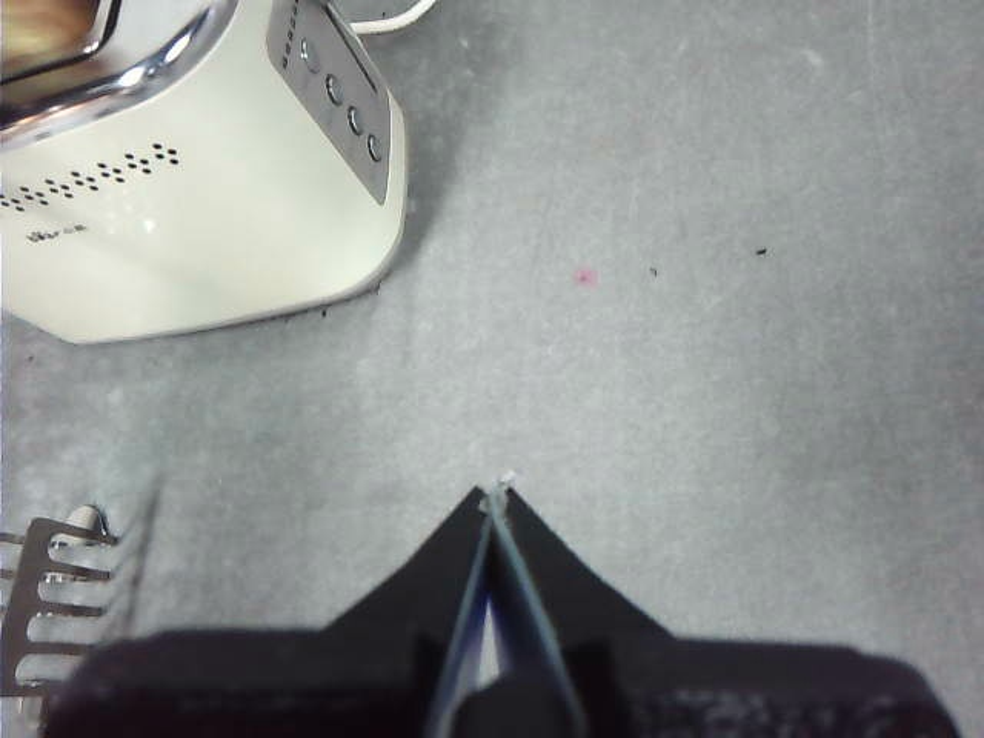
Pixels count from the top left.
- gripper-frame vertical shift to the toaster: Up: 49 mm.
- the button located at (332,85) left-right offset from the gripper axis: Left: 81 mm.
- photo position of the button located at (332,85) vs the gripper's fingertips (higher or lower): Higher.
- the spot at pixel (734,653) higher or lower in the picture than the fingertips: Lower.
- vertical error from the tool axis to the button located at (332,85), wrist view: Up: 78 mm.
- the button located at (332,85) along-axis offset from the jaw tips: 244 mm.
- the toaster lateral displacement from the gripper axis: Left: 123 mm.
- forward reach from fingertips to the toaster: 183 mm.
